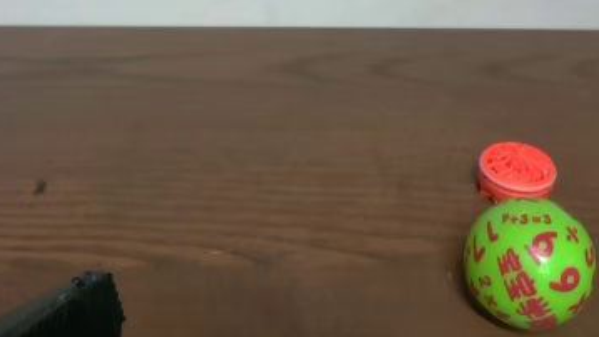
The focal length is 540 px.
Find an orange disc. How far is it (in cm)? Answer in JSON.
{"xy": [518, 167], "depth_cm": 36.7}
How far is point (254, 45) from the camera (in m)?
0.571
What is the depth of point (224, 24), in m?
0.611
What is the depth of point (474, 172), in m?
0.402
